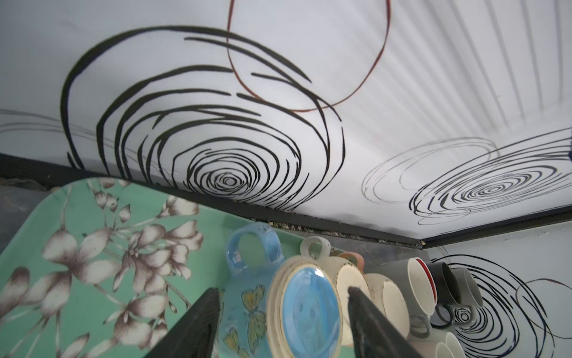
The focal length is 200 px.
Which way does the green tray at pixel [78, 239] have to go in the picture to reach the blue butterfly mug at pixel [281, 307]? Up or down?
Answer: down
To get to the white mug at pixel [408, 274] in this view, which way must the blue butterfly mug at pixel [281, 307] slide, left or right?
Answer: right
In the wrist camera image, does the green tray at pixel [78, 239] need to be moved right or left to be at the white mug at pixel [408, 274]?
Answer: right
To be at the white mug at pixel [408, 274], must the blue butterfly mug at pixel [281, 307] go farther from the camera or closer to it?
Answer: farther
